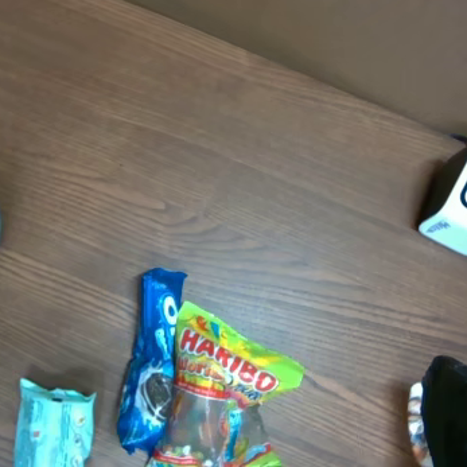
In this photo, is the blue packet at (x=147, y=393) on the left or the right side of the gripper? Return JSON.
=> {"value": "left"}
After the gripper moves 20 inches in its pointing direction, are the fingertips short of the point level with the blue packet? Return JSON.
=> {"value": false}
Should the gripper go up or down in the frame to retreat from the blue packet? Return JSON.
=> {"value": "up"}
